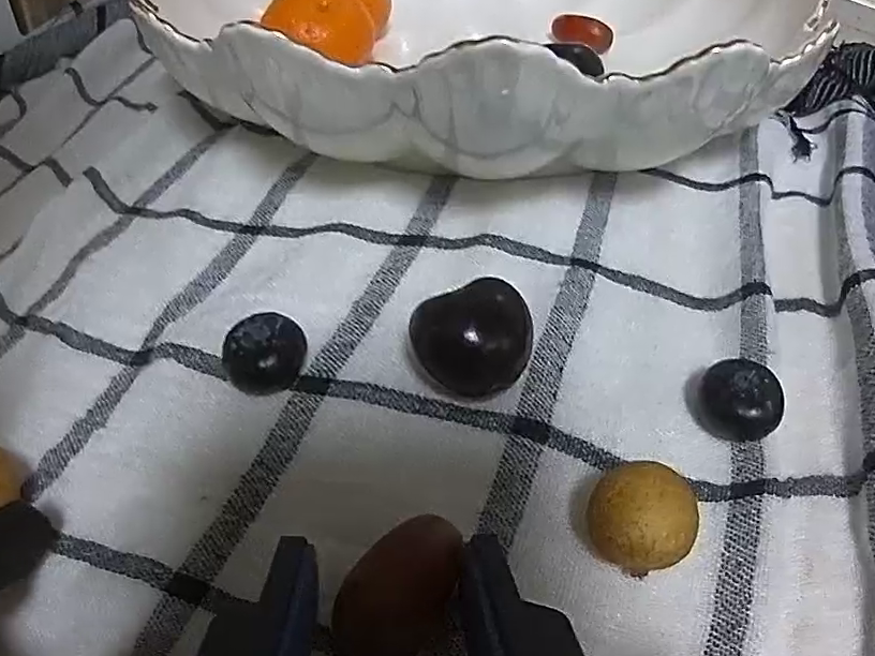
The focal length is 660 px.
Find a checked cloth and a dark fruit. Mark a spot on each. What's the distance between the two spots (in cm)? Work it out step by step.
Checked cloth: at (34, 270), depth ≈ 20.4 cm
Dark fruit: at (470, 338), depth ≈ 14.7 cm
Offset across the image ≈ 14.4 cm
Depth offset = 20.4 − 14.7 = 5.7 cm
Straight-line distance = √(offset across the image² + depth offset²) = √(14.4² + 5.7²) = 15.5 cm
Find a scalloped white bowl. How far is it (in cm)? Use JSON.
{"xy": [463, 86], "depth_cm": 14.4}
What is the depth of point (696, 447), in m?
0.144
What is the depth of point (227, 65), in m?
0.171
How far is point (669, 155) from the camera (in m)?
0.184
